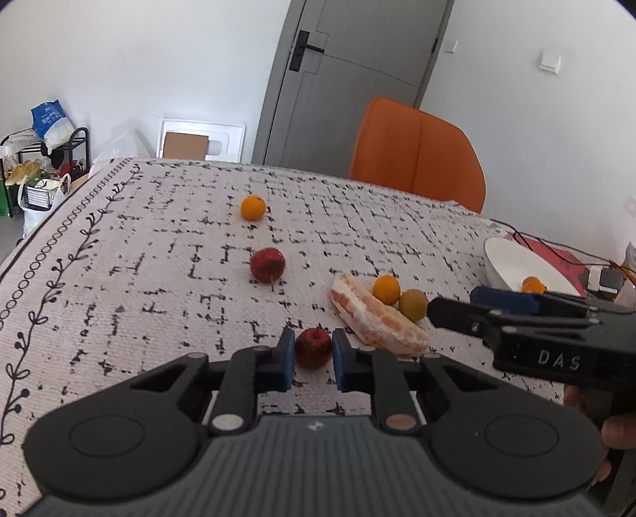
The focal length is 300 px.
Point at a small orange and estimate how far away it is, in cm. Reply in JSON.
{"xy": [253, 207], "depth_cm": 28.0}
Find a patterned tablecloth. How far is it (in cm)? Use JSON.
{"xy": [159, 255], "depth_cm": 20.9}
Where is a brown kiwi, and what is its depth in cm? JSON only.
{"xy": [413, 304], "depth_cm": 21.9}
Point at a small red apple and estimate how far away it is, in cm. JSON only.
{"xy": [313, 346], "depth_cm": 16.2}
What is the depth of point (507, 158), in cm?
96.5
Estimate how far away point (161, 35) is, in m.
1.003
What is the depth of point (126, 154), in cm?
116.4
